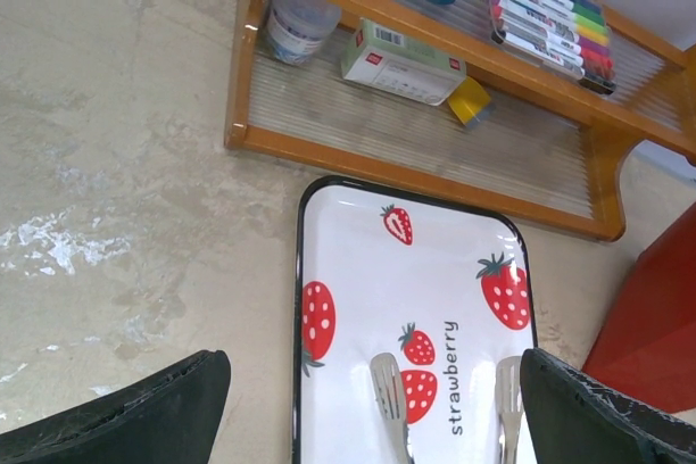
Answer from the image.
Operator: Spatially speaking, is the white strawberry-print tray near (415, 289) on the right-hand side of the gripper? Yes or no?
Robot: yes
Operator: Relative to the white strawberry-print tray near (415, 289), how far left/right, up/down and forward/back is the fork near (388, 383), using the camera's directions?
Robot: left 2.6 cm, down 8.3 cm, back 4.1 cm
